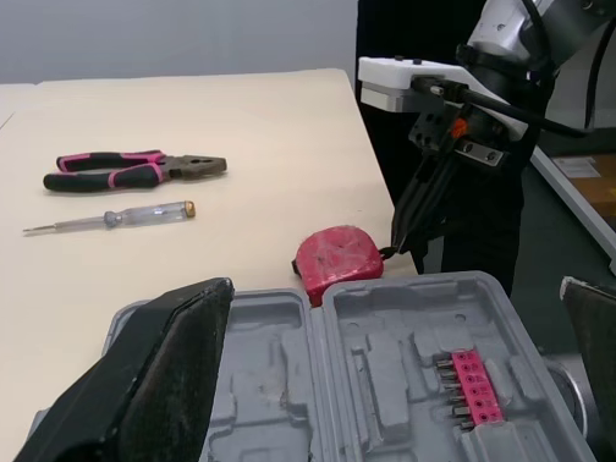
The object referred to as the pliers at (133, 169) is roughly 15.2 cm long.
